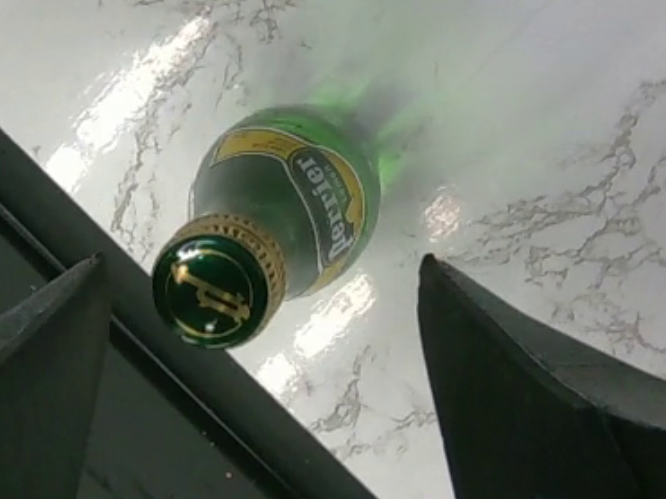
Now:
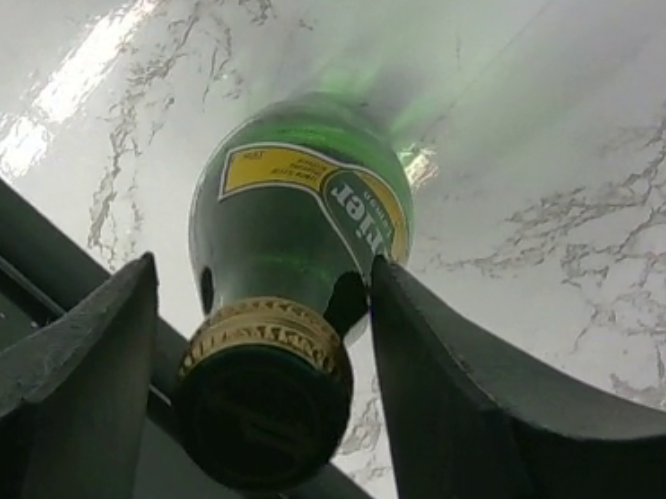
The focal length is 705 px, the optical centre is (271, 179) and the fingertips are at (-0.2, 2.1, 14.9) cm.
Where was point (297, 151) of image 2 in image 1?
[276, 133]
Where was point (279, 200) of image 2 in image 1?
[254, 165]
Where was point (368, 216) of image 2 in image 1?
[326, 182]
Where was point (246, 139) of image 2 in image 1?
[239, 126]
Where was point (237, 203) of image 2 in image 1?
[223, 167]
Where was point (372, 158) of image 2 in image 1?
[340, 145]
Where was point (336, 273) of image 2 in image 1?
[293, 219]
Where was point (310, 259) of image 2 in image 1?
[269, 202]
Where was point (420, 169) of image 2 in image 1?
[400, 173]
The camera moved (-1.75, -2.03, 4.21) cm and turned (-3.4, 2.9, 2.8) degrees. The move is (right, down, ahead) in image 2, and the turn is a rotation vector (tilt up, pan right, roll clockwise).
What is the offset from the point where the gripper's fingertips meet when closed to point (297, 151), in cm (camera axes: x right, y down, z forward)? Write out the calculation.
In image 1: (276, 133)
Lens distortion: small
Without the rotation = (276, 133) rotated by (3.4, -2.9, -2.8) degrees = (237, 91)
Parallax in x = 237 − 297 = -60 px
Pixels from centre = 237 − 271 = -34 px
Depth = (focal length × move right − pixels from centre × move ahead) / parallax = (705 × (-1.75) − (-34) × 4.21) / (-60) = (-1233.75 − (-143.14)) / (-60) = -1090.61 / (-60) = 18.2 cm
Right of the camera = (x − centre x) × depth / focal length = (297 − 271) × 18.2 / 705 = 0.7 cm
Down from the camera = (y − centre y) × depth / focal length = (151 − 179) × 18.2 / 705 = -0.7 cm
Offset = (right, down, depth) − fingertips = (0.7, -0.7, 18.2) − (-0.2, 2.1, 14.9) = (0.9, -2.8, 3.3) cm
Is that point where the fingertips would close? no
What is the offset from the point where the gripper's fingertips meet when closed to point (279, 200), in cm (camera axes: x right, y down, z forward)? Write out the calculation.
In image 1: (254, 165)
Lens distortion: small
Without the rotation = (254, 165) rotated by (3.4, -2.9, -2.8) degrees = (216, 125)
Parallax in y = 125 − 200 = -75 px
Pixels from centre = 125 − 179 = -54 px
Depth = (focal length × move down − pixels from centre × move ahead) / parallax = (705 × (-2.03) − (-54) × 4.21) / (-75) = (-1431.15 − (-227.34)) / (-75) = -1203.81 / (-75) = 16.1 cm
Right of the camera = (x − centre x) × depth / focal length = (279 − 271) × 16.1 / 705 = 0.2 cm
Down from the camera = (y − centre y) × depth / focal length = (200 − 179) × 16.1 / 705 = 0.5 cm
Offset = (right, down, depth) − fingertips = (0.2, 0.5, 16.1) − (-0.2, 2.1, 14.9) = (0.4, -1.6, 1.2) cm
Is that point where the fingertips would close? no
